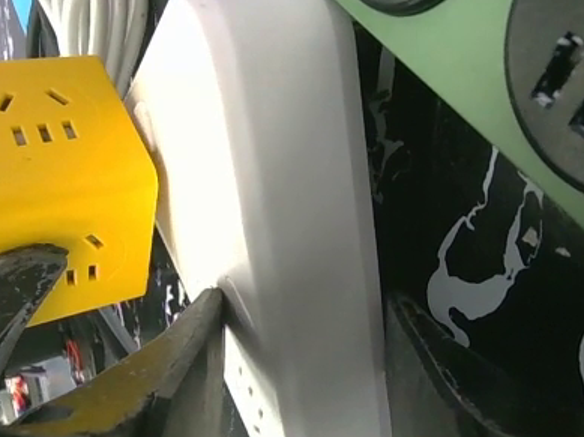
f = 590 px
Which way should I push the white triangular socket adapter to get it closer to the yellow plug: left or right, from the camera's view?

Left.

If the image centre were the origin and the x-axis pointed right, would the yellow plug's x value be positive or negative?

Negative.

